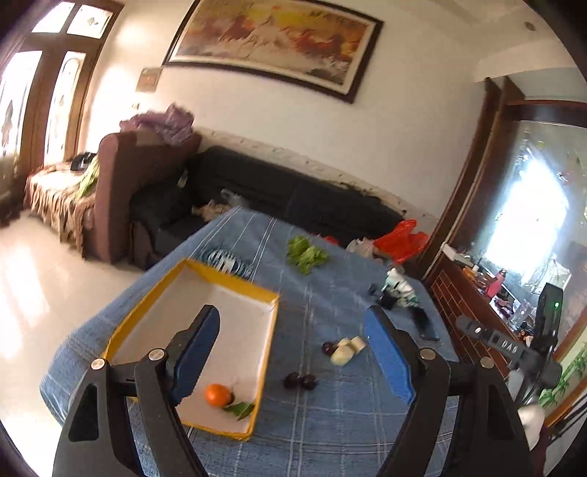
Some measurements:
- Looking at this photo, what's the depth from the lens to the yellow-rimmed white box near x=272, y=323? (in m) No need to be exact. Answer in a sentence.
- Its depth is about 0.4 meters.
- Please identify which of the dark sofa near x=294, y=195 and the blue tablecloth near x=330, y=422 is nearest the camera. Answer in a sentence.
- It looks like the blue tablecloth is nearer.
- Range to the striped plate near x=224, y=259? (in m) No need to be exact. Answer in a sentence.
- It's roughly 0.6 meters from the lens.
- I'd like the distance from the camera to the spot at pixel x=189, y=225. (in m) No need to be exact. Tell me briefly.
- 1.4 meters, roughly.
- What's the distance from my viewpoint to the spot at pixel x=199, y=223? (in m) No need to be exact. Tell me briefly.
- Roughly 1.4 meters from the viewpoint.
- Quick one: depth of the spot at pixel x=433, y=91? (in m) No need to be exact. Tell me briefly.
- Somewhere near 1.4 meters.
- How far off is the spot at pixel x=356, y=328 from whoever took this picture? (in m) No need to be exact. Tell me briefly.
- Roughly 0.5 meters from the viewpoint.
